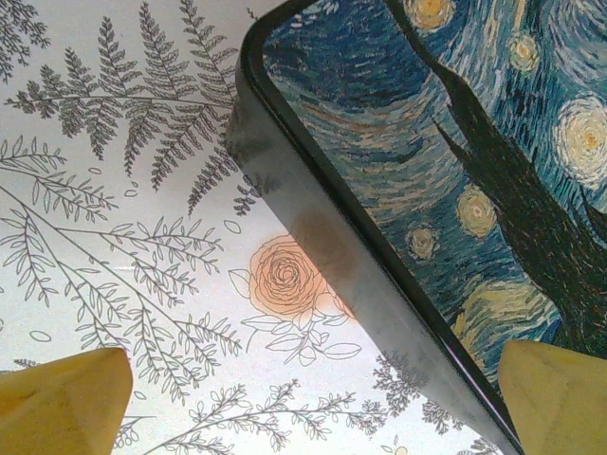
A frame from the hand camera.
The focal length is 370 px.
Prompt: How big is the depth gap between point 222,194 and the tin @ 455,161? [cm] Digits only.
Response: 6.3

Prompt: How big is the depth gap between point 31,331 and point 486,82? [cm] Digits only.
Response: 3.6

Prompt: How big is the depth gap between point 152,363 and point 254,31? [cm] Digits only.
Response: 6.9

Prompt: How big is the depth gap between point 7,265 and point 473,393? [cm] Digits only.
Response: 3.4

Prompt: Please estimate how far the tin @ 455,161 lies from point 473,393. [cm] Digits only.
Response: 7.2

